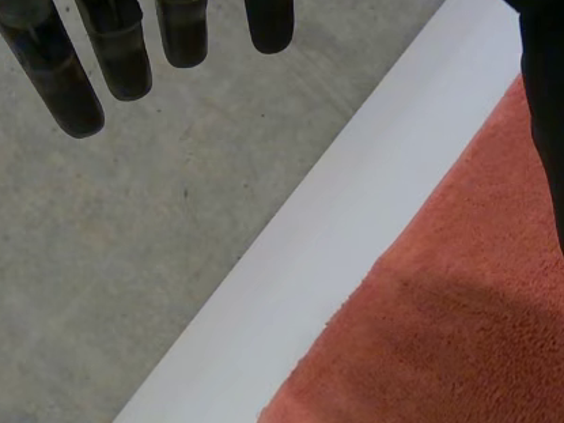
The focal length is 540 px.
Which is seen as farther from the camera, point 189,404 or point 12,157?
point 12,157

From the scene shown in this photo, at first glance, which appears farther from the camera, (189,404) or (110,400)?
(110,400)

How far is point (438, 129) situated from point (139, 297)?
38.5 cm

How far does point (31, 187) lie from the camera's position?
584mm

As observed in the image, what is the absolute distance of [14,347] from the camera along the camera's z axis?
0.588 meters

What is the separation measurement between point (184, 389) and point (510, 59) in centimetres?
40.1

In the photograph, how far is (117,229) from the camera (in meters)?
0.611

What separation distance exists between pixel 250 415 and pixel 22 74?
43.8 cm

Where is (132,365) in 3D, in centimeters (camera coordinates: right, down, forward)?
(-17.8, 18.3, 62.4)

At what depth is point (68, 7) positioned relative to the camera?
1.908 ft

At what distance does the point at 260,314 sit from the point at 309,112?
293 mm

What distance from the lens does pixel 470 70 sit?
0.467 meters

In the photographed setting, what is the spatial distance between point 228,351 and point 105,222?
23.4cm

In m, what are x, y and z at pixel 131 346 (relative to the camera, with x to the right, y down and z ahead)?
(-0.179, 0.160, 0.622)

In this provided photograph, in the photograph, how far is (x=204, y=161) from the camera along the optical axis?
63.3 centimetres

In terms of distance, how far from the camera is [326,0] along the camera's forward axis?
66.3 cm

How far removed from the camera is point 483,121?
0.381m

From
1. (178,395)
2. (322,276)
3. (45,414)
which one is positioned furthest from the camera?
(45,414)

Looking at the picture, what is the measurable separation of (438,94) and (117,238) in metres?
0.377

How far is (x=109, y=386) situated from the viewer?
2.028 feet

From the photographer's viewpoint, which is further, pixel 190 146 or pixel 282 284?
pixel 190 146

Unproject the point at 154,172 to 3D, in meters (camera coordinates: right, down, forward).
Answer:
(-0.146, -0.044, 0.618)

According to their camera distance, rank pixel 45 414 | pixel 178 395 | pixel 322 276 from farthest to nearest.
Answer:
pixel 45 414
pixel 178 395
pixel 322 276
